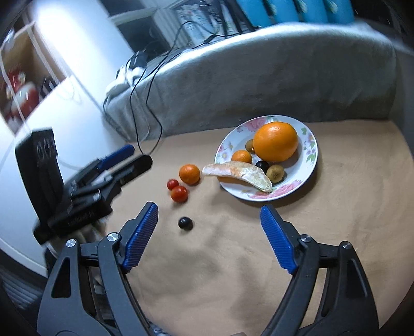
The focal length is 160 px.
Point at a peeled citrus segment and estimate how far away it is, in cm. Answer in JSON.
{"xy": [237, 173], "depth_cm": 23.2}
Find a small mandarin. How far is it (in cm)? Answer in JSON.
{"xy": [241, 156], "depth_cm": 26.2}
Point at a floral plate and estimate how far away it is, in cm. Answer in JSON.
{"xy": [308, 165], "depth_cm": 20.0}
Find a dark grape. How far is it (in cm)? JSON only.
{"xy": [185, 223], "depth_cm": 24.6}
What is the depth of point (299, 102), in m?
0.26
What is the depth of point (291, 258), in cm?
6.1
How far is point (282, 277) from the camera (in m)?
0.14
